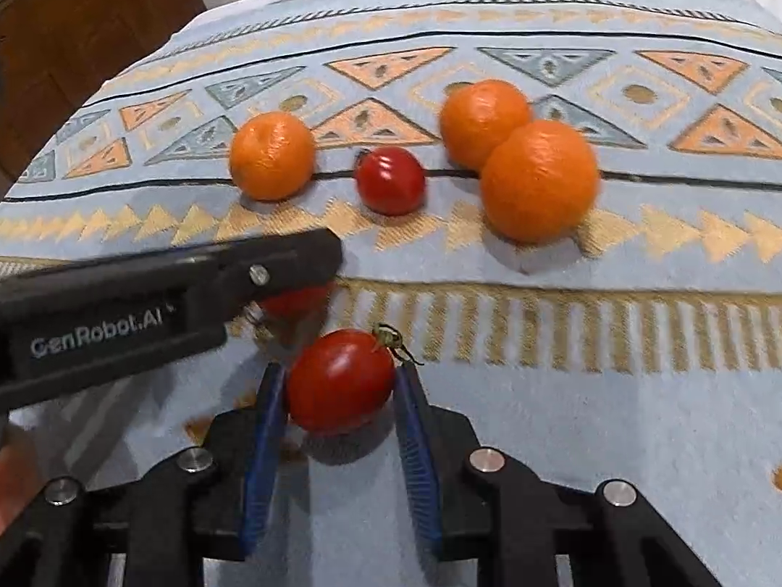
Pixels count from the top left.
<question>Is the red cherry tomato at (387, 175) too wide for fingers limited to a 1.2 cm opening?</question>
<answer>Yes</answer>
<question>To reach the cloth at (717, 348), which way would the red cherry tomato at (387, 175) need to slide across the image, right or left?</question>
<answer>Right</answer>
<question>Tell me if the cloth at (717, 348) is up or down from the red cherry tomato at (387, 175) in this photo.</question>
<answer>Down</answer>
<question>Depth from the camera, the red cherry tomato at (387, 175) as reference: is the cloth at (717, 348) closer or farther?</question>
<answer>Closer</answer>
